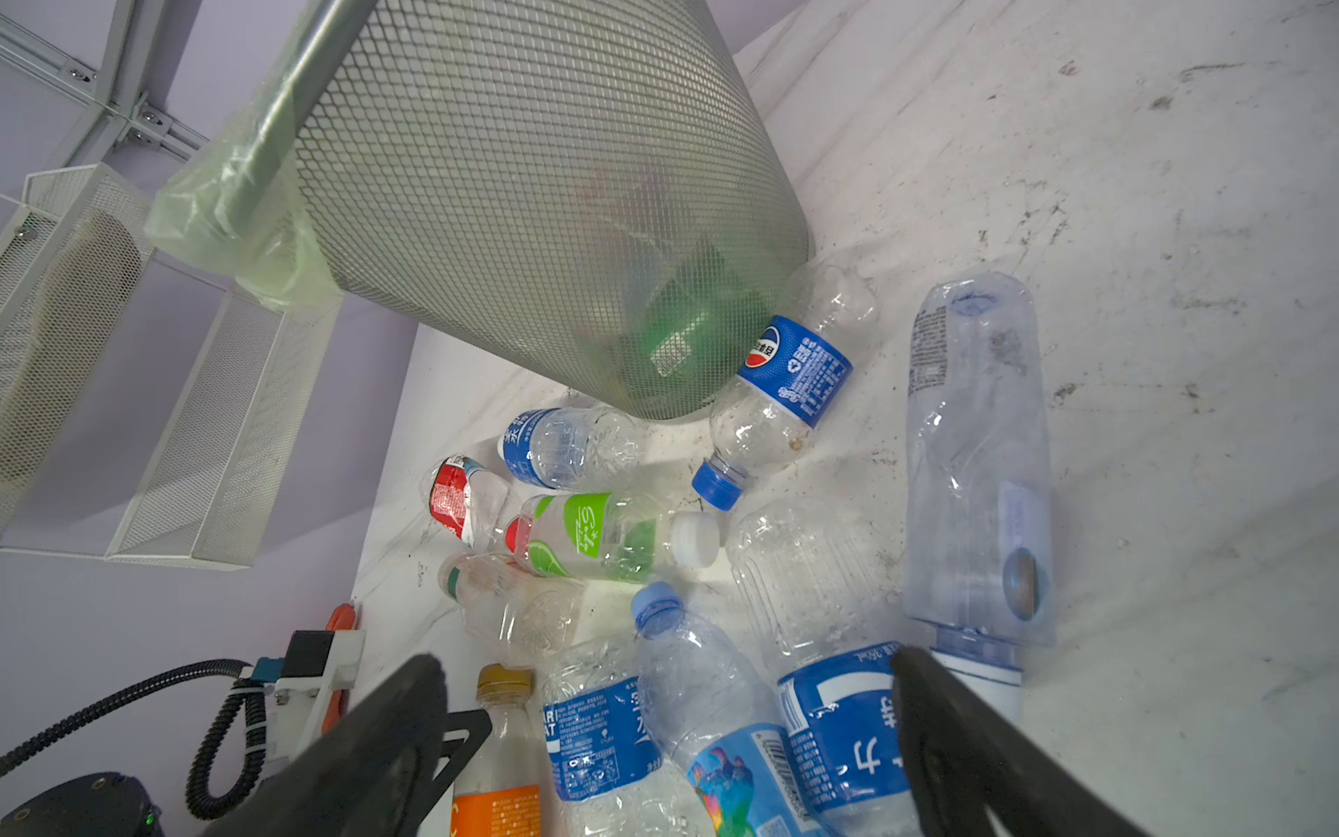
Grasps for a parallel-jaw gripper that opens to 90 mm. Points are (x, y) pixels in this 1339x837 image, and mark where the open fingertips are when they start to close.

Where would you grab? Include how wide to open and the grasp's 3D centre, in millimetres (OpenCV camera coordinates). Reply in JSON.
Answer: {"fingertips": [[888, 472], [1082, 483]], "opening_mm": 78, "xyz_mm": [152, 33, 228]}

